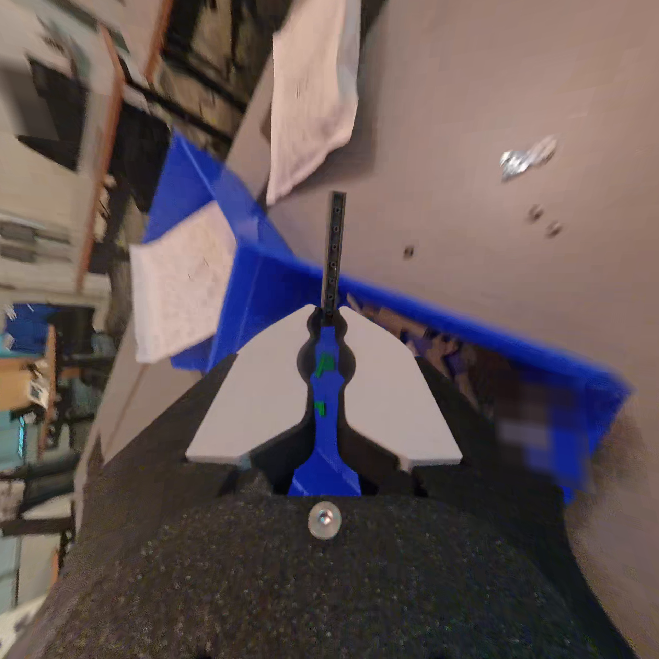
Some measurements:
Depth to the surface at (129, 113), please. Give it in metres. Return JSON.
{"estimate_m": 1.26}
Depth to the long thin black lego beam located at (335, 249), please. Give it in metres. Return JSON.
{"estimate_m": 0.12}
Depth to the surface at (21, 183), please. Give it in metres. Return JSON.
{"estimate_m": 3.24}
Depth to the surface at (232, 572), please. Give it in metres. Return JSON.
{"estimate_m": 0.04}
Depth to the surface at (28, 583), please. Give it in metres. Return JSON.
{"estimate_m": 4.21}
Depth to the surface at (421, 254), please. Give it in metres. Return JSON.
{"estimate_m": 0.25}
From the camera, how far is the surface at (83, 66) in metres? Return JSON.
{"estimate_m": 2.80}
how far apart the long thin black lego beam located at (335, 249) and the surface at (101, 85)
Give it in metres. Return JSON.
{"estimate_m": 1.95}
